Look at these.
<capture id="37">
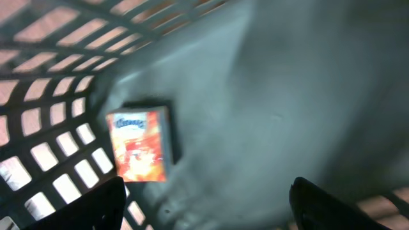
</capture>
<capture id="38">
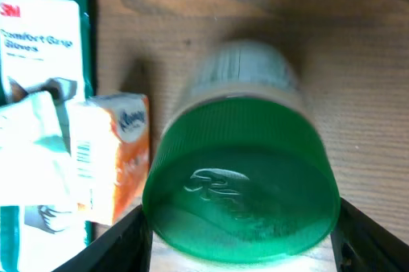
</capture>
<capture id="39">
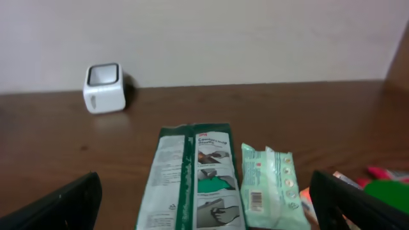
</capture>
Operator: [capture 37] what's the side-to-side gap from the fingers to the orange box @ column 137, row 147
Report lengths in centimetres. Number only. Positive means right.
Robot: -6.5
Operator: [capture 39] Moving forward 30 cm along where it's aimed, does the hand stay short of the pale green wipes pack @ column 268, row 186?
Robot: no
